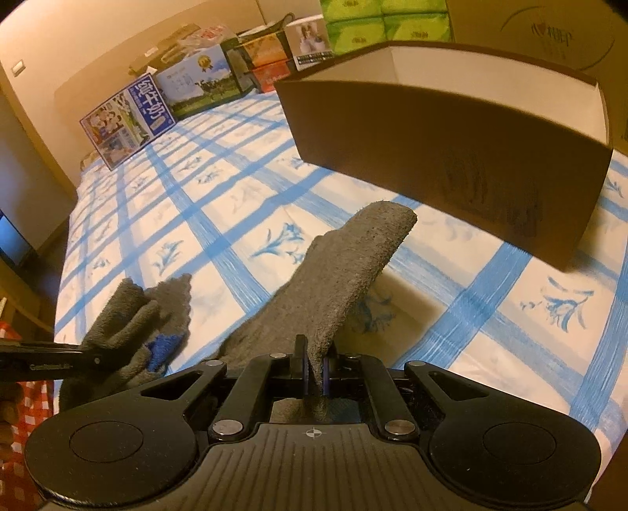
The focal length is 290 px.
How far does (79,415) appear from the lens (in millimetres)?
48

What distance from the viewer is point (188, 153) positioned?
562 mm

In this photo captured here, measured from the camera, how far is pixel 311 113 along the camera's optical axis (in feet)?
0.961

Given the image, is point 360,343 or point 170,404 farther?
point 360,343

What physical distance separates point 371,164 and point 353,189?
36 mm

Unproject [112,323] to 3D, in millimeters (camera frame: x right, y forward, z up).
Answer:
(-182, 219, -47)

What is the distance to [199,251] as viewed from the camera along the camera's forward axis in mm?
320

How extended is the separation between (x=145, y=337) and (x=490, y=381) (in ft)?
0.909

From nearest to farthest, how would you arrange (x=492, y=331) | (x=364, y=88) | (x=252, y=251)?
(x=492, y=331), (x=364, y=88), (x=252, y=251)

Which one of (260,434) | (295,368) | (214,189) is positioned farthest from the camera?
(214,189)

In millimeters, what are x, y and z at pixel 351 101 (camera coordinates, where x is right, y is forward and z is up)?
(35, 238, 158)

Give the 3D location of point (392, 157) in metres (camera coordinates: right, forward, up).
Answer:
(0.075, 0.255, 0.108)

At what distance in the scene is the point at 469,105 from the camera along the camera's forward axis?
0.515 feet

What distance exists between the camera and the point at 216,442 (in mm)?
53

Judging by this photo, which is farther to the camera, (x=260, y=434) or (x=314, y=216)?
(x=314, y=216)

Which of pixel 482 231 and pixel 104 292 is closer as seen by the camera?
pixel 482 231

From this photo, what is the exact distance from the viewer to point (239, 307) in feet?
0.824

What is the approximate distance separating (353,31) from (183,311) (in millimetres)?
602

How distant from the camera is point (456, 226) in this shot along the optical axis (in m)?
0.239

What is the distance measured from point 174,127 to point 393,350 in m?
0.969

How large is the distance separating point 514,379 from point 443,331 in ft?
0.203

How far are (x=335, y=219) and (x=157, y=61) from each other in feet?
4.791

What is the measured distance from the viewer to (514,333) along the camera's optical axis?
0.543ft
